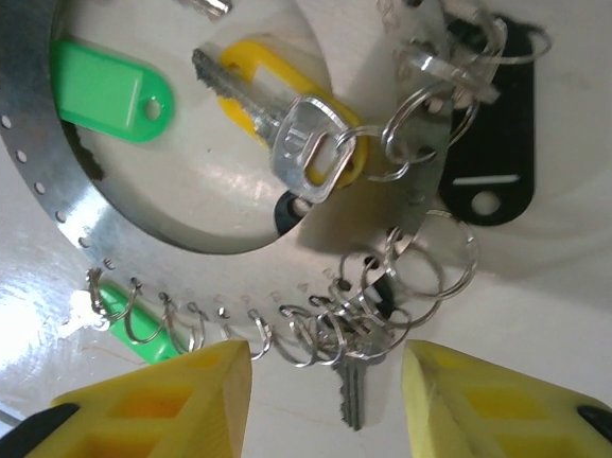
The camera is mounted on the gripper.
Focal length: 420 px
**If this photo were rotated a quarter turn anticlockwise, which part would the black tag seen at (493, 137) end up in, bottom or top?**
Top

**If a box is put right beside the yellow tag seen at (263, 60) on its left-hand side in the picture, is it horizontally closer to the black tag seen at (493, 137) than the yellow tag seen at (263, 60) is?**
No

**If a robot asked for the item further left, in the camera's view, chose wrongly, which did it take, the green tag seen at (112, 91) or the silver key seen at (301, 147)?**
The silver key

